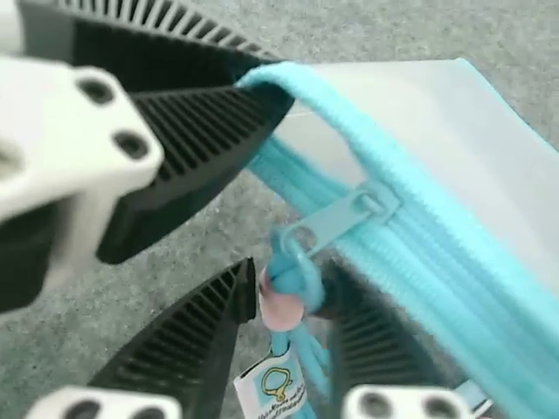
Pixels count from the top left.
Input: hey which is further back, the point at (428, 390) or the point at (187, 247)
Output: the point at (187, 247)
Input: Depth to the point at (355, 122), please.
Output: about 98 mm
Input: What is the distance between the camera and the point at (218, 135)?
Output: about 82 mm
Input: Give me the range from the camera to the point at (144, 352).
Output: about 88 mm
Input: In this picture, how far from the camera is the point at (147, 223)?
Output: about 64 mm
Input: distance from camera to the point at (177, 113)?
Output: about 78 mm
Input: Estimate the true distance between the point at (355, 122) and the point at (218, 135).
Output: about 36 mm
